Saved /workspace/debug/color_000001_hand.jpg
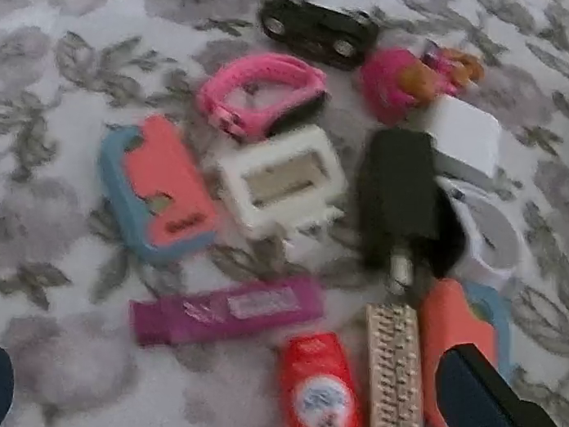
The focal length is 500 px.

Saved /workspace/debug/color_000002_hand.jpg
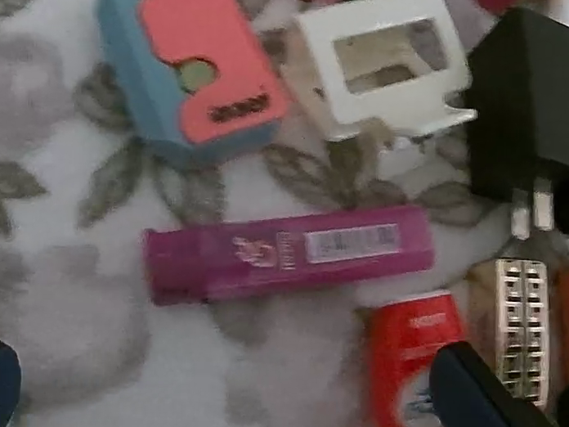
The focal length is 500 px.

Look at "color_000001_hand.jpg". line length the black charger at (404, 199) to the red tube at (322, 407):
0.091 m
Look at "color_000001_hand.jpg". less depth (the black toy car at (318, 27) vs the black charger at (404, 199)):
the black charger
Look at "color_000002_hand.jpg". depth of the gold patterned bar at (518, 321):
0.125 m
